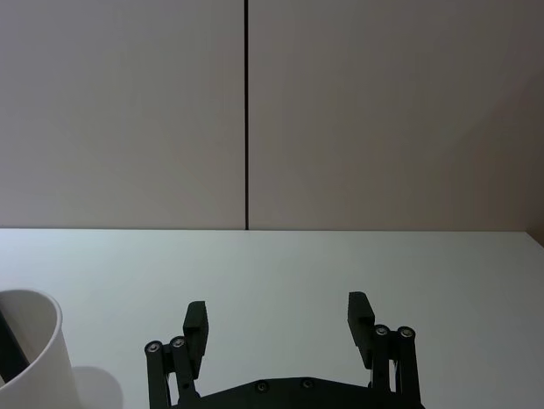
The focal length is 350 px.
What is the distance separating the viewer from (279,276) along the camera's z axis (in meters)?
0.436

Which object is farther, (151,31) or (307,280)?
(307,280)

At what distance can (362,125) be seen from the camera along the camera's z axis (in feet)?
1.399

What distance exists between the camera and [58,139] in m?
0.429

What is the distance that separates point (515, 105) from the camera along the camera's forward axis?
41.4cm

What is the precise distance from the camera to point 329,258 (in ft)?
1.528

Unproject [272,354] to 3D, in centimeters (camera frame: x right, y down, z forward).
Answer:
(0.1, 15.3, 35.2)

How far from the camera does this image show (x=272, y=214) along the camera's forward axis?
0.497 metres

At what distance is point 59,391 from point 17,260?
28.7 centimetres

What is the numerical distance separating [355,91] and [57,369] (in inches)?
15.10

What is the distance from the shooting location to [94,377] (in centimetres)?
32.1

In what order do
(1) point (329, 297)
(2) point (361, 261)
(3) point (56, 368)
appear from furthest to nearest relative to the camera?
1. (2) point (361, 261)
2. (1) point (329, 297)
3. (3) point (56, 368)

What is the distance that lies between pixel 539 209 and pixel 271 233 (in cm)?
39.2

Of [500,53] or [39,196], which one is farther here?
[39,196]

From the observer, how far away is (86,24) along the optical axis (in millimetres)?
359

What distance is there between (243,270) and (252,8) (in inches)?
11.85

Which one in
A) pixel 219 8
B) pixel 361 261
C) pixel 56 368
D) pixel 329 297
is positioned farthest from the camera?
pixel 361 261

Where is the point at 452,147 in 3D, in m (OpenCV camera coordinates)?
(0.232, -0.074, 0.443)

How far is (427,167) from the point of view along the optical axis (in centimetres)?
45.9

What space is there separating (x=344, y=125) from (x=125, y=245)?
13.09 inches

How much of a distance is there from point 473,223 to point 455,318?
6.97 inches

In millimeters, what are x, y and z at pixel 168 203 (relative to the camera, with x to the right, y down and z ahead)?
(-145, -2, 483)

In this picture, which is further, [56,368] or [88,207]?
[88,207]
